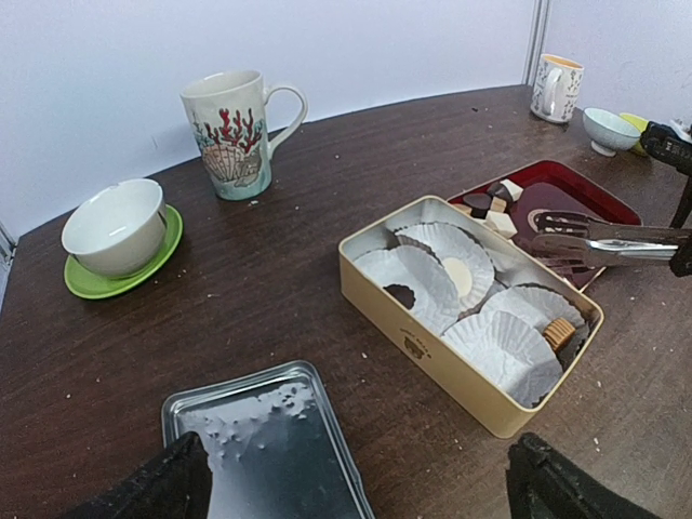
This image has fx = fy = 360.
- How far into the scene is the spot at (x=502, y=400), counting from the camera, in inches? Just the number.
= 7.8
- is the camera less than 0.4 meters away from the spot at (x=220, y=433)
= Yep.
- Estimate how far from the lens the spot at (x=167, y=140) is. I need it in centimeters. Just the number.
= 48.6
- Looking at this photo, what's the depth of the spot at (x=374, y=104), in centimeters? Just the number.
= 64.6
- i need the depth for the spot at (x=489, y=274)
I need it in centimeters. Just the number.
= 30.3
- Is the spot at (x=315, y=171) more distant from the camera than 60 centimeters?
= Nope.
